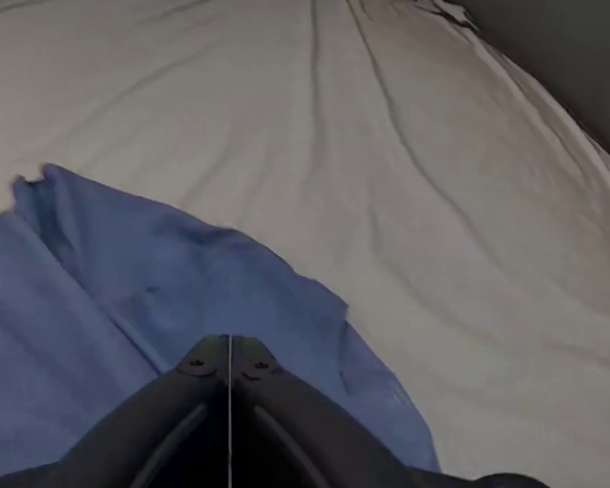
Work out which of the surface at (6, 23) and the surface at (516, 400) is closer to the camera.
A) the surface at (6, 23)
B) the surface at (516, 400)
-> B
How far is the surface at (104, 364) from me, looking through this camera?
A) 0.291 m
B) 0.600 m
C) 1.235 m
-> A
Tell me the depth offset from the surface at (55, 218) to the surface at (179, 25).
A) 0.371 m
B) 0.812 m
C) 0.078 m
D) 0.170 m
-> A
Which is nearer in depth, the surface at (377, 171) or the surface at (391, 21)?
A) the surface at (377, 171)
B) the surface at (391, 21)
-> A
Report the point-to-point distance between the surface at (179, 25) and the surface at (377, 171).
A) 0.229 m
B) 0.362 m
C) 0.570 m
-> C
How long would a straight line from the surface at (104, 364) to the surface at (516, 400) be?
A) 0.489 m
B) 0.349 m
C) 0.248 m
D) 0.687 m
-> B
